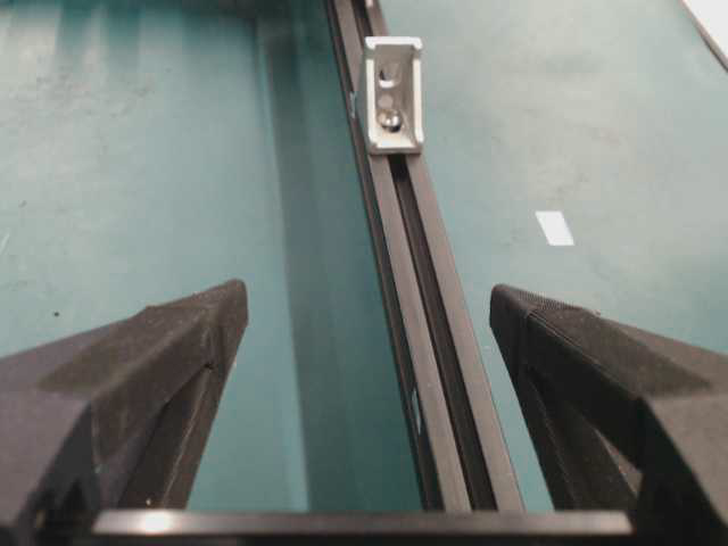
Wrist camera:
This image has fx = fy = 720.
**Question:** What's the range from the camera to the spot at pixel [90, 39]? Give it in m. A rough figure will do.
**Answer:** Maybe 0.32 m.

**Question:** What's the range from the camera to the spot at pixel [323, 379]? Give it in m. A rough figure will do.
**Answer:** Maybe 0.22 m.

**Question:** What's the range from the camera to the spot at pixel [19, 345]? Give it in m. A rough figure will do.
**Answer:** Maybe 0.22 m.

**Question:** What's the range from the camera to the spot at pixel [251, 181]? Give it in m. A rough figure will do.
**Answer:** Maybe 0.27 m.

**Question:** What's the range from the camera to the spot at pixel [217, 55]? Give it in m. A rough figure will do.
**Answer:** Maybe 0.32 m.

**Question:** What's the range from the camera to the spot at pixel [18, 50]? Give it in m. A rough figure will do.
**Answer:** Maybe 0.31 m.

